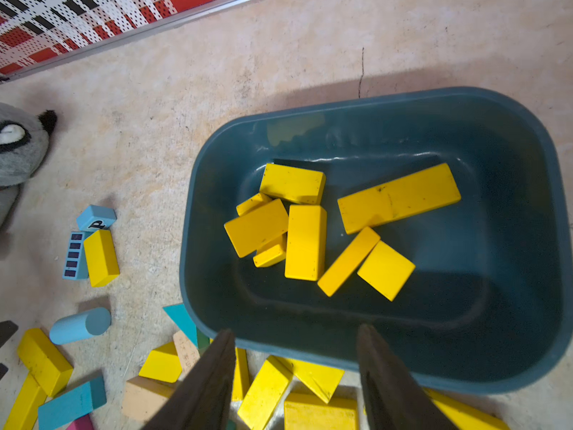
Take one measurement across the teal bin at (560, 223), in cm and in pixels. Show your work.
Actual span ≈ 24.5 cm
Opposite edges: (179, 270), (569, 231)
Apparent span = √((569 - 179)² + (270 - 231)²) = 392 px
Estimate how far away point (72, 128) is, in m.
0.39
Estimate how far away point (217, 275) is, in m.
0.22
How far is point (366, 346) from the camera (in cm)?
8.3
